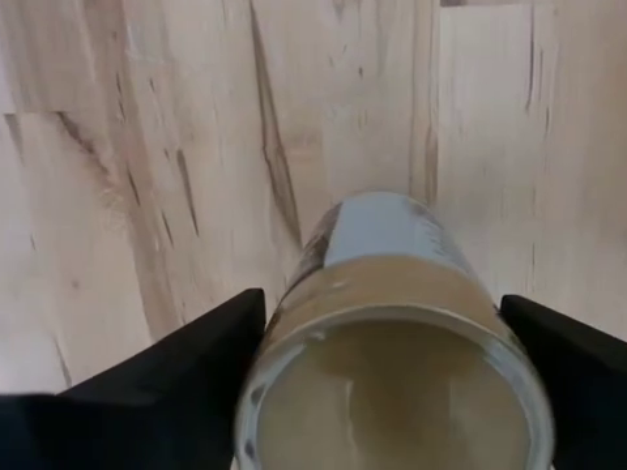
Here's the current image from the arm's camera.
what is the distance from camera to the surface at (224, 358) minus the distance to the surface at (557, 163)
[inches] -3.3 inches
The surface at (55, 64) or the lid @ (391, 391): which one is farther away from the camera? The surface at (55, 64)
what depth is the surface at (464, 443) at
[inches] 3.0 inches
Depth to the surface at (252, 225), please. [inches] 7.3 inches
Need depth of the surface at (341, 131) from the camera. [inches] 6.7 inches
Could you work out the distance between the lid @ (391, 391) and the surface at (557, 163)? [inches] 5.3 inches
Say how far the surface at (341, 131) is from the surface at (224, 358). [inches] 4.5 inches
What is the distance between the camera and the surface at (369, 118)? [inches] 6.6 inches
